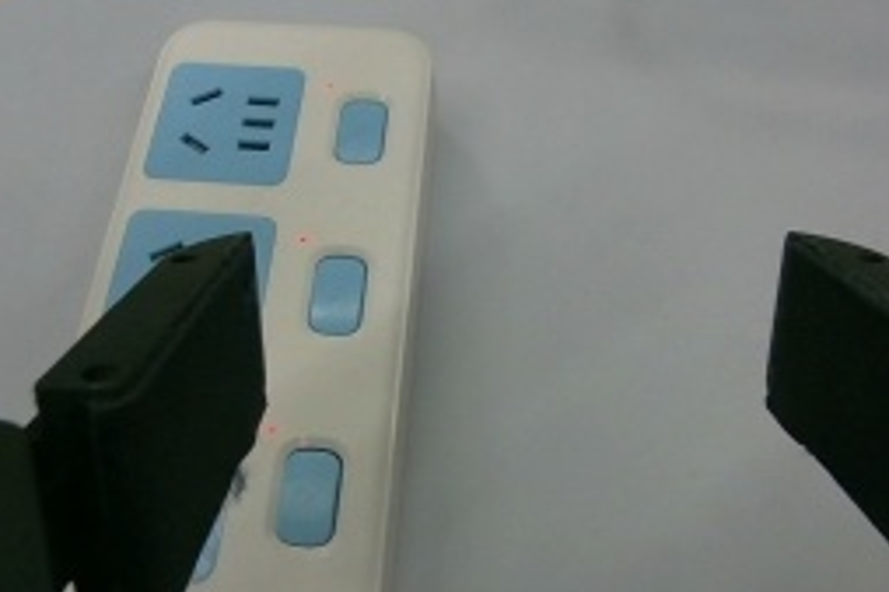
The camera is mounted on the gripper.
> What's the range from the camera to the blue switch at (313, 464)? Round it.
about 15 centimeters
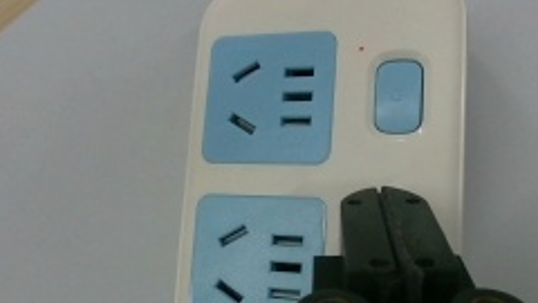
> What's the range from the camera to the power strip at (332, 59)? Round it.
about 12 centimeters
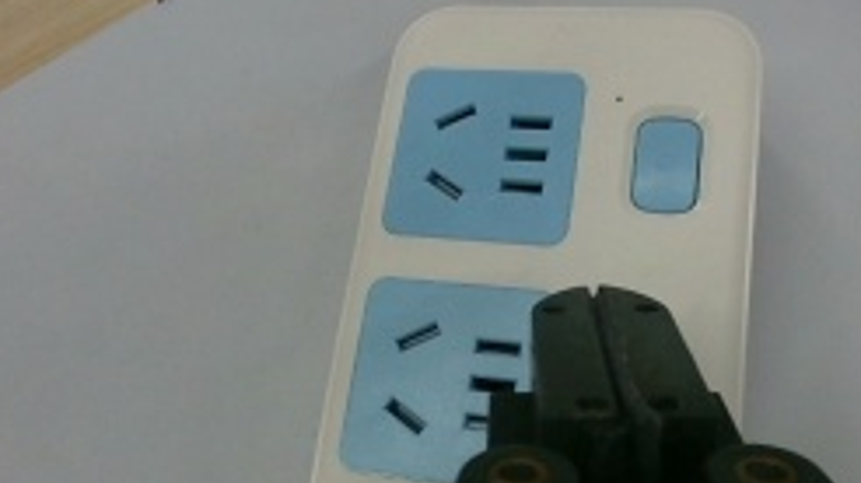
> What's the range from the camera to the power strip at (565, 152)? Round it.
about 14 centimeters
